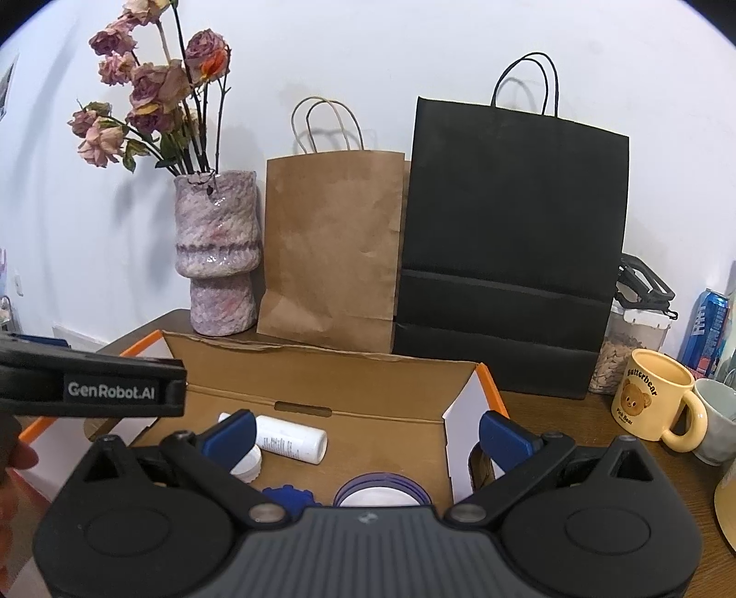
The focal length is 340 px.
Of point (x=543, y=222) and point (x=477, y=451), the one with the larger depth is point (x=543, y=222).
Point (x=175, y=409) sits 11 cm from the camera.
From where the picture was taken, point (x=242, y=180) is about 41 cm away.
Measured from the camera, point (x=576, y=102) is 34 cm away.
